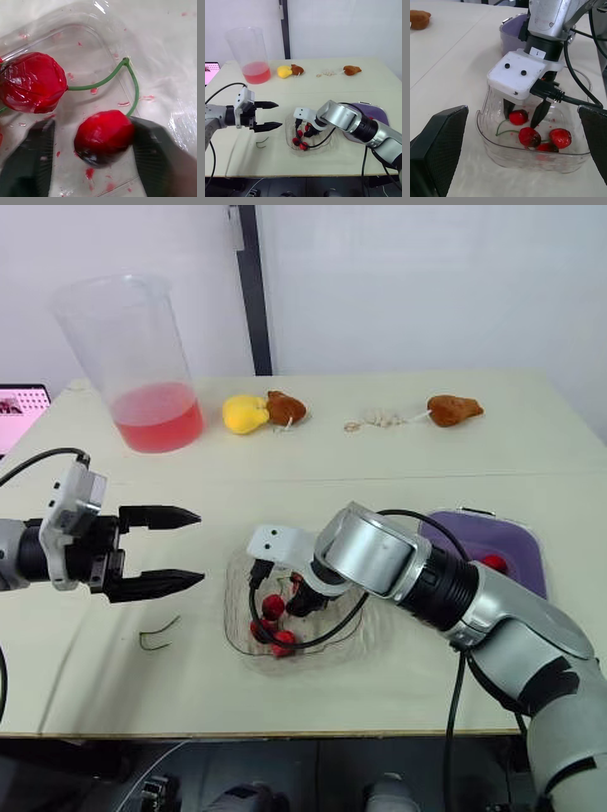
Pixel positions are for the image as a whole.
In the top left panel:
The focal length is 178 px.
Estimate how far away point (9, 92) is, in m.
0.086
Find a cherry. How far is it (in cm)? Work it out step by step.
Location: (104, 134)
Edges: (81, 159), (125, 115)
Size in pixels = sqrt((125 - 81)^2 + (159 - 115)^2) = 62 px
Physical size ≈ 3.0 cm
Distance from the camera = focal length * physical size / size in pixels = 178 * 3.0 / 62 = 8.6 cm
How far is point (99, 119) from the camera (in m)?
0.082
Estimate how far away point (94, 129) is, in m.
0.081
